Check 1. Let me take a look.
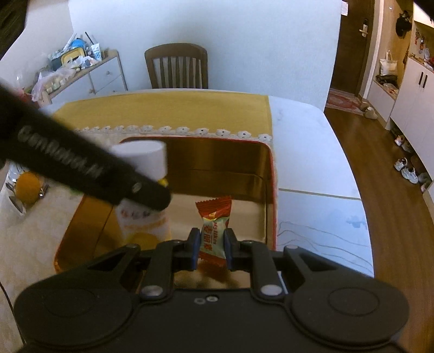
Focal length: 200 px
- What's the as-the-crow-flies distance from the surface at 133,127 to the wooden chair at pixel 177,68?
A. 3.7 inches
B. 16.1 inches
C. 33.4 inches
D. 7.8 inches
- C.
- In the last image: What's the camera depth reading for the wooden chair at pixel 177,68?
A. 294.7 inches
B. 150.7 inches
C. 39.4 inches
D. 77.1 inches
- C.
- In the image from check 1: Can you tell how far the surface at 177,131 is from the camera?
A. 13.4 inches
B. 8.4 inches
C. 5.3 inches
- A.
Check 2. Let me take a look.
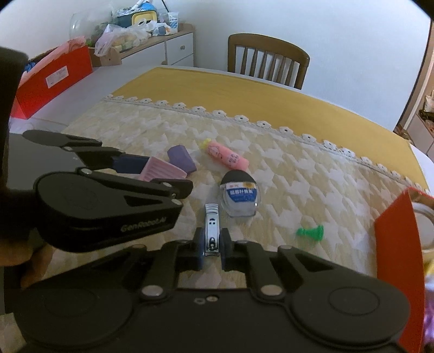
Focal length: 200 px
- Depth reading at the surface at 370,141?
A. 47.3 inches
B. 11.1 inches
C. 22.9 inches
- B.
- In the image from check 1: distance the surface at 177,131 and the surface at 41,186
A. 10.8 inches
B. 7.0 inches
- A.
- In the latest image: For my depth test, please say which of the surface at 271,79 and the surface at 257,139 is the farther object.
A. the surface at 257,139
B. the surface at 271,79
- B.
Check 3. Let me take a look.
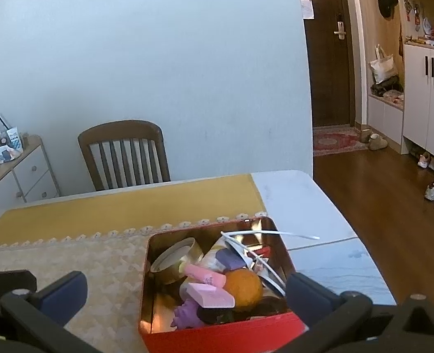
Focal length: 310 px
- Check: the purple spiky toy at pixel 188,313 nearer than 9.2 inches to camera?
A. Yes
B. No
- B.
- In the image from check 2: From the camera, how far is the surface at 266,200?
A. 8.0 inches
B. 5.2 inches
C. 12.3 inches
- A.
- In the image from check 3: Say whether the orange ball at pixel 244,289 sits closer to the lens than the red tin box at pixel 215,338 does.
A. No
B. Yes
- A.
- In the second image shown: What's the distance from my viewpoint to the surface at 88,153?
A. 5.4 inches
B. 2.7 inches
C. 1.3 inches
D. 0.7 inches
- A.
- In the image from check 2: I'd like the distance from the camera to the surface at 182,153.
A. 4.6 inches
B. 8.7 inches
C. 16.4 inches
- B.
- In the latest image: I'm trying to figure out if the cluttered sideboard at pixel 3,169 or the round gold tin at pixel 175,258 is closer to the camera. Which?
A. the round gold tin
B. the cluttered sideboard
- A.
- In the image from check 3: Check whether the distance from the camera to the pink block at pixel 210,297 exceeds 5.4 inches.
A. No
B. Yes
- B.
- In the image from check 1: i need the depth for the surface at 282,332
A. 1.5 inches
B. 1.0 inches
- A.
